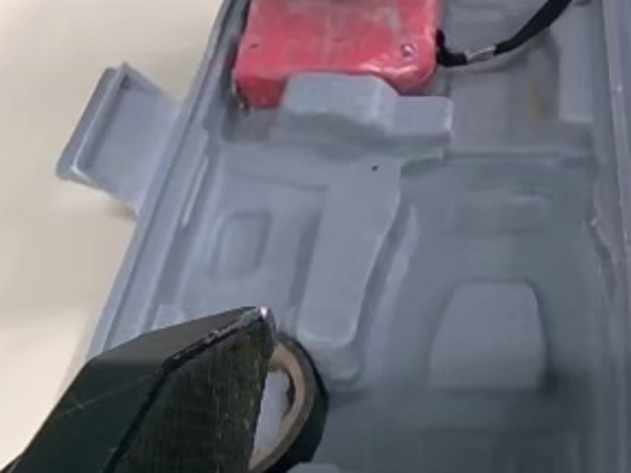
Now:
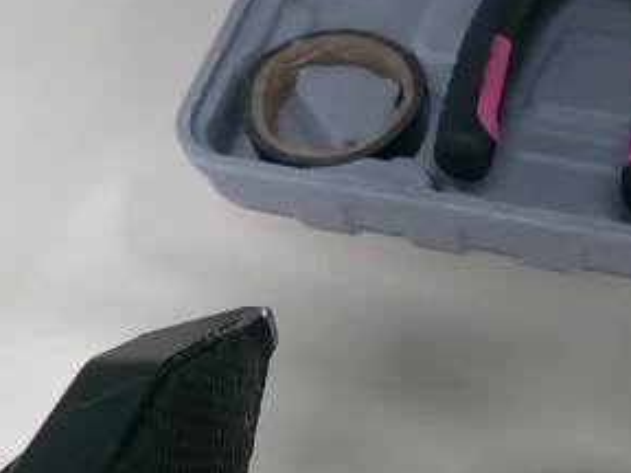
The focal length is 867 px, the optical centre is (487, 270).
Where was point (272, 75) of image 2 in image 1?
hidden
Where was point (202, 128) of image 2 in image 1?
hidden
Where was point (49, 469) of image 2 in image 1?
on the gripper
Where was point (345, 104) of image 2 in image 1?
hidden
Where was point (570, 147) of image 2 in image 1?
[478, 417]
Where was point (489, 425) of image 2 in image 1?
out of view
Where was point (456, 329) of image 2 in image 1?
out of view
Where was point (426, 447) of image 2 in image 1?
out of view
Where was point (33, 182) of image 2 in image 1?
out of view
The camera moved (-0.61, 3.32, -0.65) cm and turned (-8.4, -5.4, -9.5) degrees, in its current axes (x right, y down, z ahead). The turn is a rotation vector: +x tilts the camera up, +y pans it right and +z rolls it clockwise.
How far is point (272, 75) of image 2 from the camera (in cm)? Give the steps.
Same point in image 1: hidden, so can't triangulate
Depth by eye ≈ 20.6 cm
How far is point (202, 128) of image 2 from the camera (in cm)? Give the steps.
Same point in image 1: hidden, so can't triangulate
Depth by eye ≈ 19.3 cm
